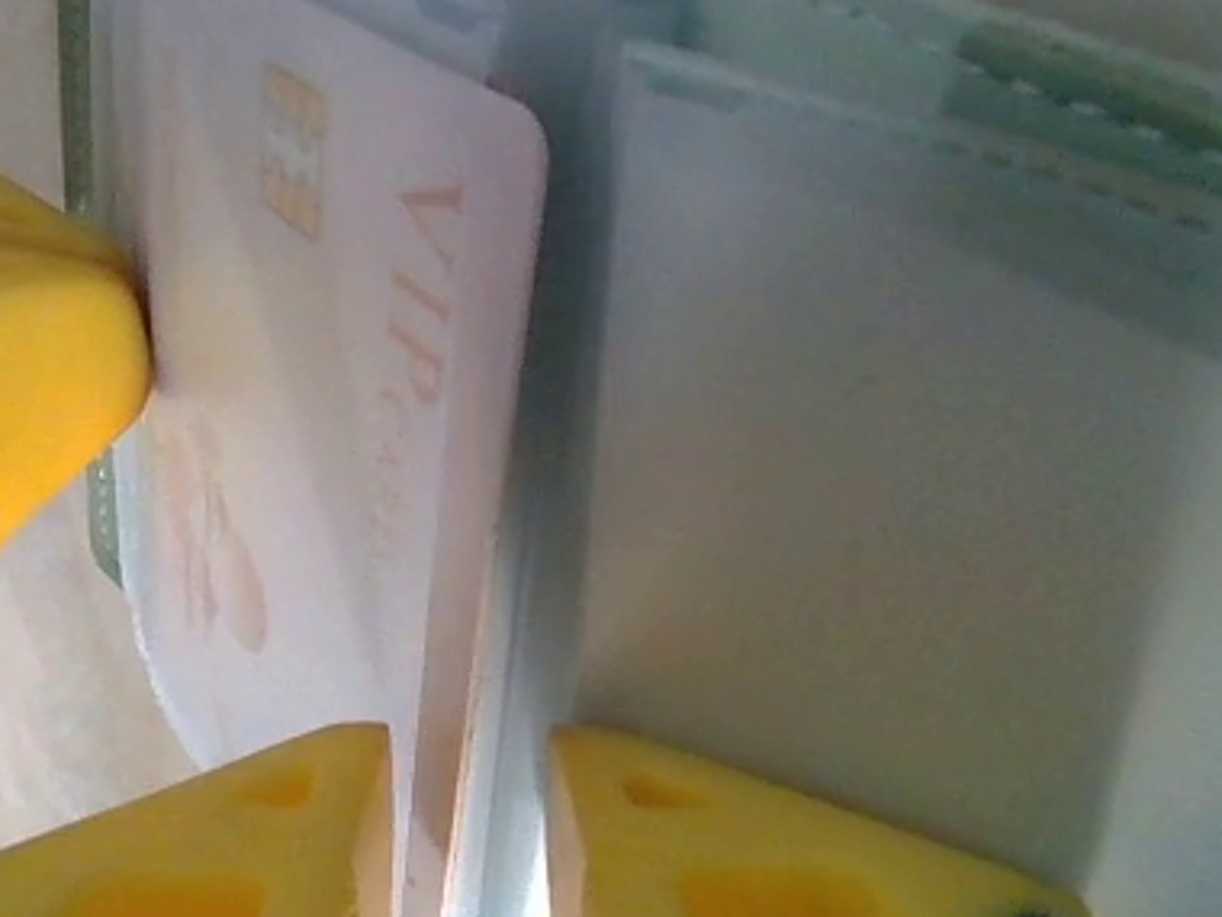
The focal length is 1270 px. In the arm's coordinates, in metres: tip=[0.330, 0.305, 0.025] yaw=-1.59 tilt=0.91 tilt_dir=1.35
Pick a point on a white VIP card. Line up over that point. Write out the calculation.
White VIP card: at (342, 191)
Spot straight below the gripper: (475, 787)
Gap right in the picture ~ -0.011 m
Gap up in the picture ~ 0.044 m
Picture right, in the arm's axes = (cos(yaw), sin(yaw)) = (cos(-1.59), sin(-1.59)) = (-0.019, -1.000)
Picture up, in the arm's axes = (-sin(yaw), cos(yaw)) = (1.000, -0.019)
Move = gap right * picture right + gap up * picture up = -0.011 * (-0.019, -1.000) + 0.044 * (1.000, -0.019) = (0.044, 0.010) m
Goal = tip + move = (0.330, 0.305) + (0.044, 0.010) = (0.374, 0.315) m
Distance to move = sqrt(0.044**2 + 0.010**2) = 0.045 m
Lined up already (within 0.02 m)? 0.045 >= 0.02, so no
